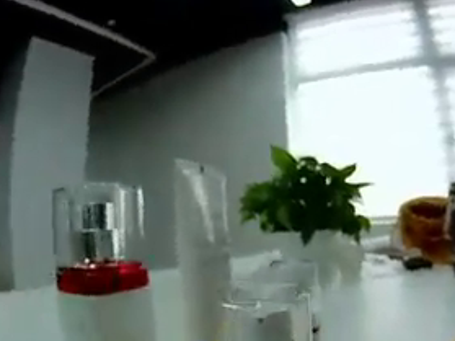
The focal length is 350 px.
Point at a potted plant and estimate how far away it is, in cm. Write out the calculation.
Pixel: (309, 198)
Endpoints: (271, 179), (359, 235)
Size in pixels = √((359 - 271)² + (235 - 179)²) = 104 px
Real size ≈ 29.9 cm
Distance = focal length · real size / size in pixels = 350 · 29.9 / 104 = 100.6 cm
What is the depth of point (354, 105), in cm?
233.2
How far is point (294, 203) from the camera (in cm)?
90.0
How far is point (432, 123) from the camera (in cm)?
208.1
